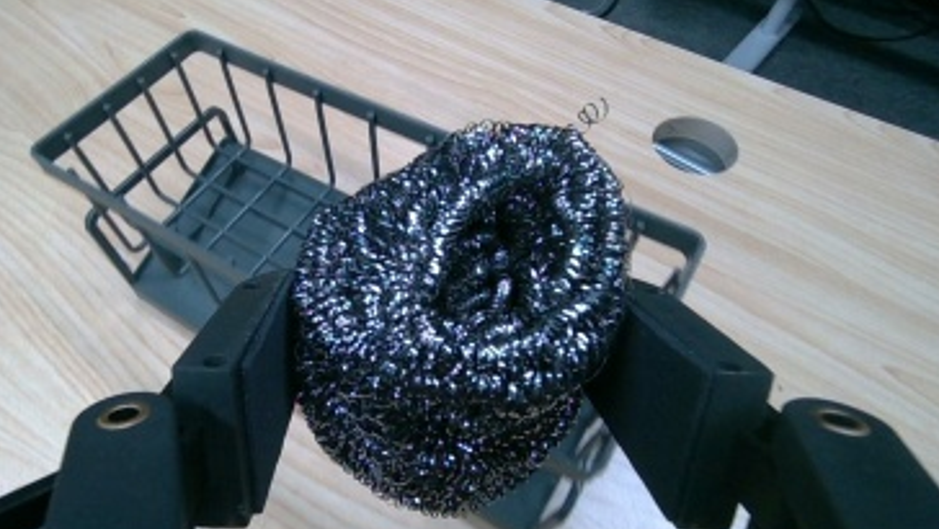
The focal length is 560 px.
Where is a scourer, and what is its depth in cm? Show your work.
Position in the image: (463, 277)
Endpoints: (300, 318), (620, 318)
Size in the image = 620 − 300 = 320 px
Physical size ≈ 4.5 cm
Distance from the camera = focal length × physical size ÷ size in the image = 560 × 4.5 ÷ 320 = 7.9 cm
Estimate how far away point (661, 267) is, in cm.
29.5
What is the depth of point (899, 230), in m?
0.301
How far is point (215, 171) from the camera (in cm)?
29.7
